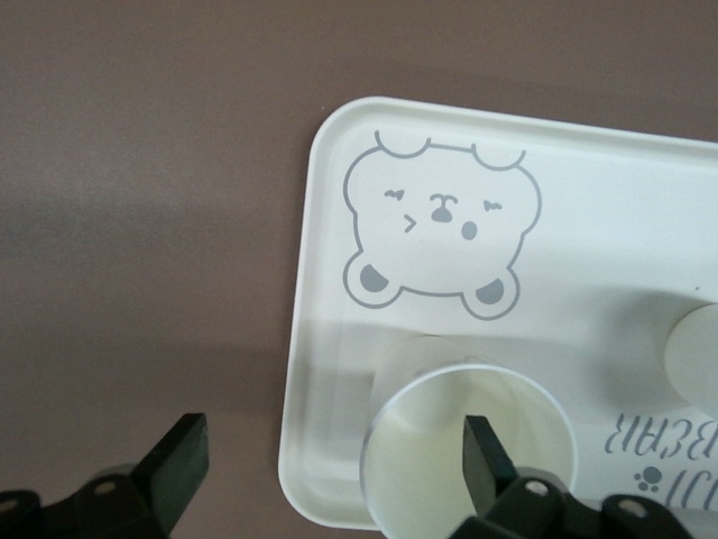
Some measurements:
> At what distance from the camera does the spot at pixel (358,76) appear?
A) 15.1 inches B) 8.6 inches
B
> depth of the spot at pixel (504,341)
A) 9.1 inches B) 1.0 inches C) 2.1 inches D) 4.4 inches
A
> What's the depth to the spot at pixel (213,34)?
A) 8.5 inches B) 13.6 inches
A
